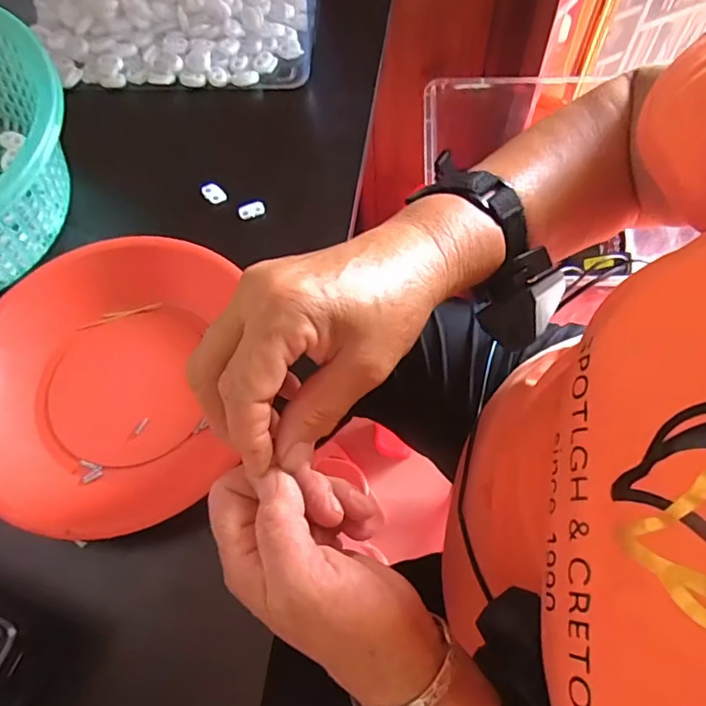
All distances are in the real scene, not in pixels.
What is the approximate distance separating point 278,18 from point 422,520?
866 mm

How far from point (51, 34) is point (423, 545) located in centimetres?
95.0

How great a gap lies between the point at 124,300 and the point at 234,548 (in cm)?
21.9

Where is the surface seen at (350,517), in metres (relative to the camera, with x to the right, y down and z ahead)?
(-0.001, 0.084, 0.262)

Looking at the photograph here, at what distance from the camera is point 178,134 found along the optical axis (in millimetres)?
529

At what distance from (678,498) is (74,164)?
0.55 m

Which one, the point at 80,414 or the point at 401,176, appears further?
the point at 401,176

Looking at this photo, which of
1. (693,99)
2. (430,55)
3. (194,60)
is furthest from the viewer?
(430,55)

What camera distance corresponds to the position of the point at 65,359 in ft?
1.18

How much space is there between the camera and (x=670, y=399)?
195 millimetres

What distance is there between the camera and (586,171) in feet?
0.99

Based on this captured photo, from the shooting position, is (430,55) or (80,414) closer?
(80,414)

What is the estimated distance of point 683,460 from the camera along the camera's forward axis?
6.98 inches

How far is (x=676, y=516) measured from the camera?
0.572ft

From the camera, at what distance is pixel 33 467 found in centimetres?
32.2

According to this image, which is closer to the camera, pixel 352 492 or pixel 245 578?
pixel 245 578

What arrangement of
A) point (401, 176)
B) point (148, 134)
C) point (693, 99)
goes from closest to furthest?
point (693, 99)
point (148, 134)
point (401, 176)

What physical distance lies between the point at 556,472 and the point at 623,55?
2.342 feet

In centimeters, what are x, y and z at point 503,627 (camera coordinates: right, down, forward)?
(7.4, 13.6, 24.7)

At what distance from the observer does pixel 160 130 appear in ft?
1.72

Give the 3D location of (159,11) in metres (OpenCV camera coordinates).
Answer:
(-0.165, -0.292, 0.481)

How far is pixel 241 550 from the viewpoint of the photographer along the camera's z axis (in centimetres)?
22.6

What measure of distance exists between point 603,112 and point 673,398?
196mm
